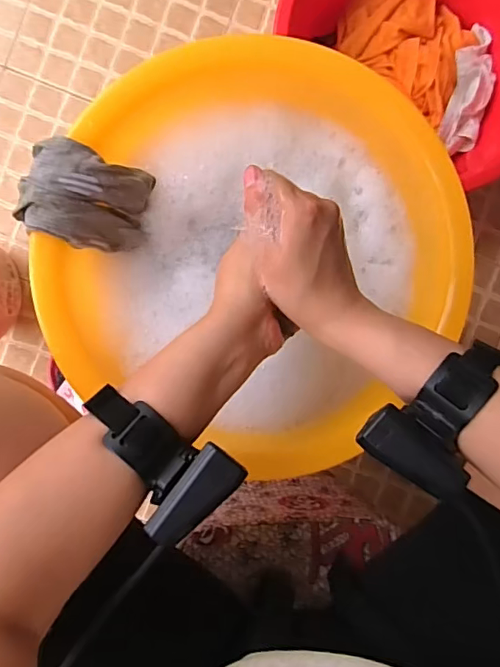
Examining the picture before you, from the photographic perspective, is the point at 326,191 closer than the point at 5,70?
Yes

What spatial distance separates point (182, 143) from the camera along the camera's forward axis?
0.486m

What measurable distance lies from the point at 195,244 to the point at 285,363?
0.494 ft

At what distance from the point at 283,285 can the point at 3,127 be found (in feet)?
2.240

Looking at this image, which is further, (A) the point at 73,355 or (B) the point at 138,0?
(B) the point at 138,0

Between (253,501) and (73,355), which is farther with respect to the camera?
(253,501)

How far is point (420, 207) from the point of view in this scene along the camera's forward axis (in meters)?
0.482

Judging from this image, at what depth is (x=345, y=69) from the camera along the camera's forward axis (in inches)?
17.94

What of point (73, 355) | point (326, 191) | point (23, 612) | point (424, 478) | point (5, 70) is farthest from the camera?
point (5, 70)

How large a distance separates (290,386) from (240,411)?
56 mm

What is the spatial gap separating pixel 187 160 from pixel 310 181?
126mm

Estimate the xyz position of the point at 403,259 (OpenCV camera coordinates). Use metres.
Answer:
(0.157, -0.076, 0.528)

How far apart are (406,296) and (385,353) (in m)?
0.200

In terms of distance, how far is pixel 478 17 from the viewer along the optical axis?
773 millimetres

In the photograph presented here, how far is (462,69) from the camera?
77.2 centimetres

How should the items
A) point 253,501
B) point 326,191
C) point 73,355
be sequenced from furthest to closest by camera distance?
point 253,501
point 326,191
point 73,355

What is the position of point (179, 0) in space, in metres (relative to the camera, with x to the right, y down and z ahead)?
(-0.113, -0.529, 0.820)

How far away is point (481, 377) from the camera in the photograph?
1.065ft

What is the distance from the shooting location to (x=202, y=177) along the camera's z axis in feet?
1.594

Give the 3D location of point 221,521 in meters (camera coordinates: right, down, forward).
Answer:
(-0.031, 0.205, 0.564)

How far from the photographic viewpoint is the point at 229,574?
546 mm

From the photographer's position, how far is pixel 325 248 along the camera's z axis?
0.356 metres

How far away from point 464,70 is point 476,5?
0.095 m
